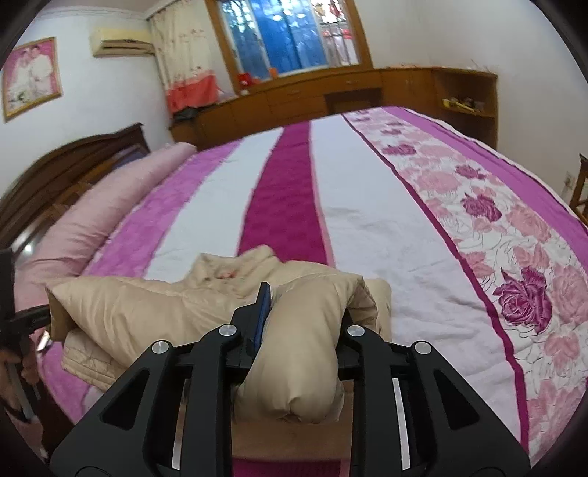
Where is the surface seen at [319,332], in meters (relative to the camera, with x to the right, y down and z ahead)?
(0.010, 0.035, 0.073)

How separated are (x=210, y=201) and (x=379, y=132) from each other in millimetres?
706

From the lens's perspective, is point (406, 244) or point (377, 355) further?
point (406, 244)

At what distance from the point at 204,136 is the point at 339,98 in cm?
142.1

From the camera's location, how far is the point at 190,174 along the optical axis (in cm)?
110.1

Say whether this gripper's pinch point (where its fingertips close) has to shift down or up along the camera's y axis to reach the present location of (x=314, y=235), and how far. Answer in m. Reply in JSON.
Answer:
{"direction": "up", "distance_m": 0.033}

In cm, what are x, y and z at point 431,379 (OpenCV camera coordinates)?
(4.4, 4.6, 4.8)

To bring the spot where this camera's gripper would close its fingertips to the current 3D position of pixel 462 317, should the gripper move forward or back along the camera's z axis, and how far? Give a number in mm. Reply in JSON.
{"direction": "forward", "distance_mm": 76}

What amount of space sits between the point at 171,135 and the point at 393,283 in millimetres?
2558

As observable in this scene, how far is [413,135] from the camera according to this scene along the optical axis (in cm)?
69.9

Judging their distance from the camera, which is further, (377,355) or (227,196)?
(227,196)

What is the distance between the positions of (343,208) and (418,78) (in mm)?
1901

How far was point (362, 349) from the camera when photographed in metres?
0.069

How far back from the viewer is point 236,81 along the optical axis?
2.036 metres

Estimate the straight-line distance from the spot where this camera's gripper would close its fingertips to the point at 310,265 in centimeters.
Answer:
19.9

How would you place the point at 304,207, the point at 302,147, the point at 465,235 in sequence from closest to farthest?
the point at 465,235 → the point at 304,207 → the point at 302,147

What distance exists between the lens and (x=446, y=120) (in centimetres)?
141.5

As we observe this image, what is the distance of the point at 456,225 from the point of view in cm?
31.8

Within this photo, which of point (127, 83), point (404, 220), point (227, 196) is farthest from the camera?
point (127, 83)

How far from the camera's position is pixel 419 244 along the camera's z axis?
318 millimetres

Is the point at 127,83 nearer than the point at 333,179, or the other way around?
the point at 333,179

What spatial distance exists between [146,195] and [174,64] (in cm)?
179.8

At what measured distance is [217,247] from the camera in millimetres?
486

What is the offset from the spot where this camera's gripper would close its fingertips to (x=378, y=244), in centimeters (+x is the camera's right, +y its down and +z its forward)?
(14.4, -1.9, 22.1)

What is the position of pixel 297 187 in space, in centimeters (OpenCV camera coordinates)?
(1.8, -12.3, 58.5)

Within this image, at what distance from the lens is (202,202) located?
0.712 meters

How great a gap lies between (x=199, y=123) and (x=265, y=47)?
1188mm
